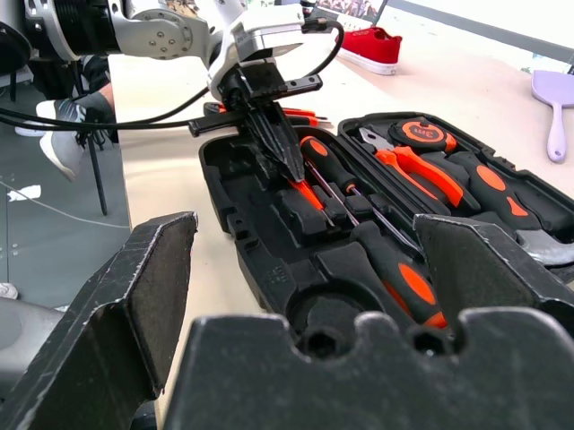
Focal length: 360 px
Which sits closer to the camera, the surface at (262, 39) or the surface at (475, 353), in this frame?
the surface at (475, 353)

Estimate how far from the lens the surface at (25, 316) is.
355 mm

I'd like to know the distance between the surface at (475, 353) and the surface at (379, 347).
13 mm

The surface at (285, 245) and the surface at (546, 162): how much farther off is the second one?
157 mm

depth from camera for the surface at (555, 230)
286 mm

How far back from the lens is the surface at (379, 347)?
48 mm

